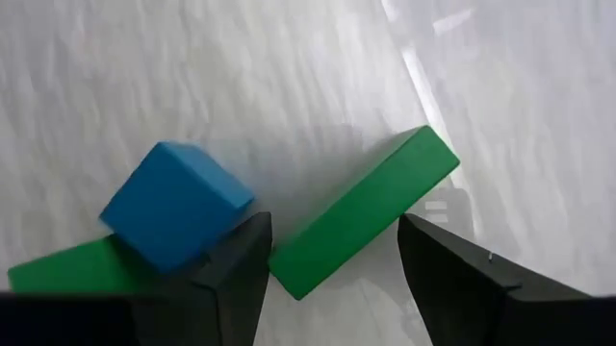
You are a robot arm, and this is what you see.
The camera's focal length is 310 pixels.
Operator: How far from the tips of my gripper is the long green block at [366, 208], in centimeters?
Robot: My estimate: 2.1 centimeters.
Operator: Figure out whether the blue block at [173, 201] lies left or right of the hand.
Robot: left
